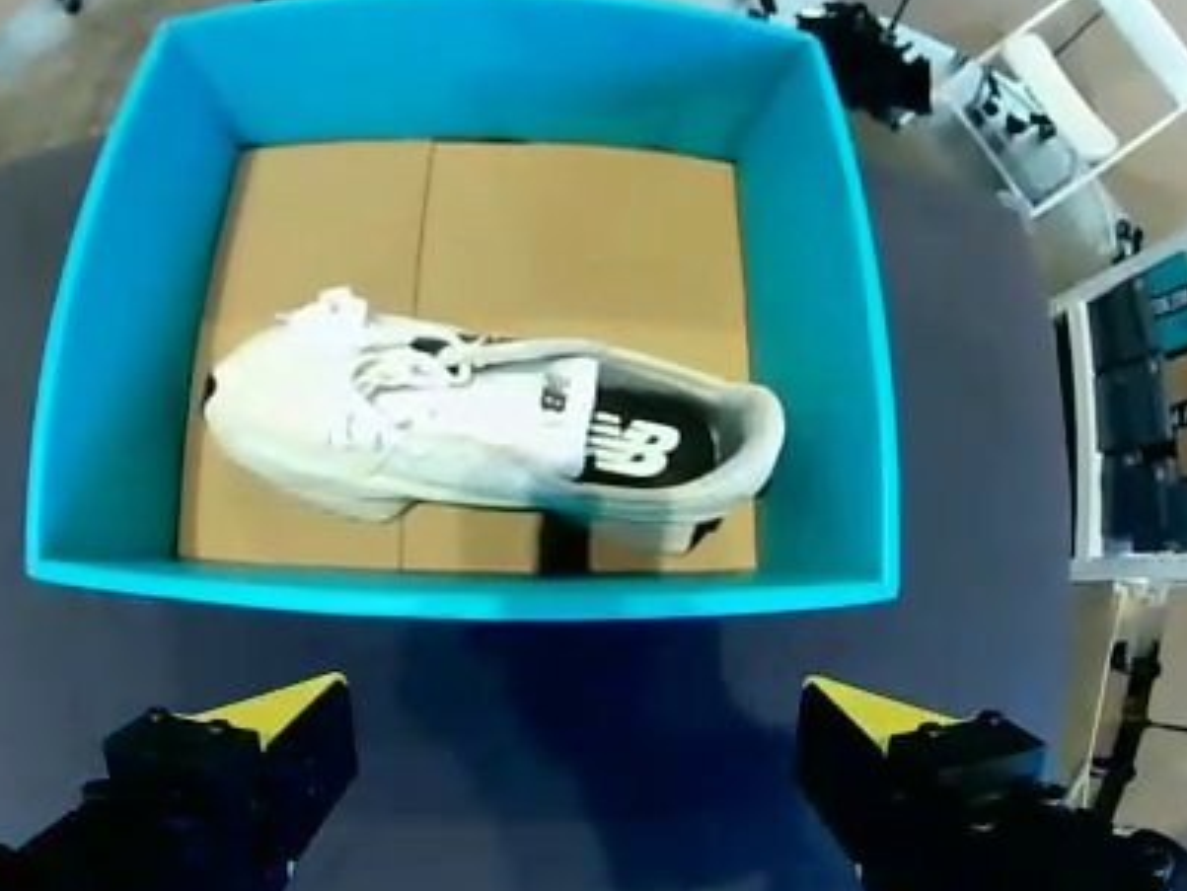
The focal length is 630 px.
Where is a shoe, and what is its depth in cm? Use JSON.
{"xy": [362, 412], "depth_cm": 26.4}
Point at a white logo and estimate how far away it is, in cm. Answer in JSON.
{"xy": [631, 451], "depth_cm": 31.9}
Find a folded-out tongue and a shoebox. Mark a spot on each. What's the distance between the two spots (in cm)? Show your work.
Folded-out tongue: pixel (531, 407), depth ≈ 25.7 cm
Shoebox: pixel (546, 238), depth ≈ 37.6 cm
Offset in the image plane ≈ 11.8 cm
Depth offset = 37.6 - 25.7 = 11.9 cm
Straight-line distance = √(offset in the image plane² + depth offset²) = √(11.8² + 11.9²) = 16.8 cm
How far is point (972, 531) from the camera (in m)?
0.40
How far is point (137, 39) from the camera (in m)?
1.16
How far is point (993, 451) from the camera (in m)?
0.41
